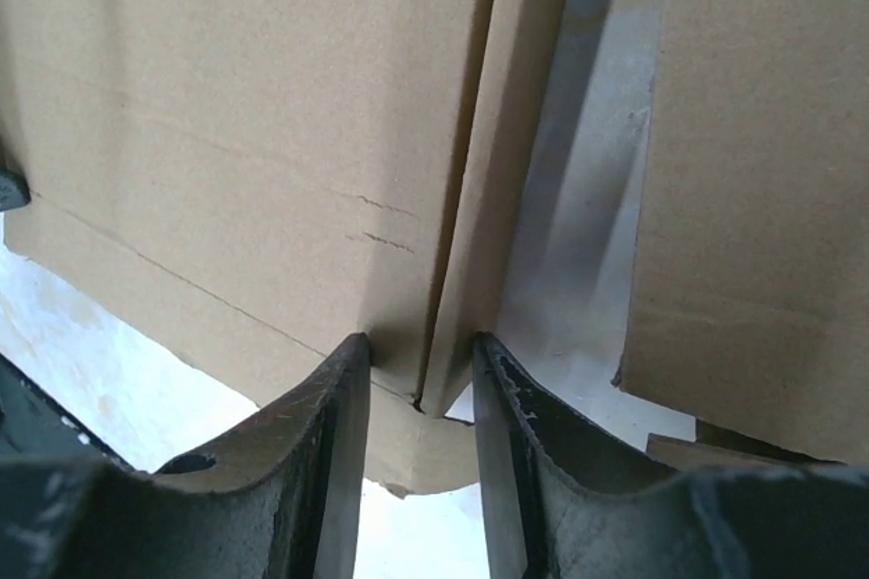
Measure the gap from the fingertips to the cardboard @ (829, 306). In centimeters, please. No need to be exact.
9 cm, roughly.
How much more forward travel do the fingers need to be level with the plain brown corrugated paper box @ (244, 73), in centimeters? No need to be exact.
Still 5 cm.
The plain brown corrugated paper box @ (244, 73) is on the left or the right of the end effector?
left
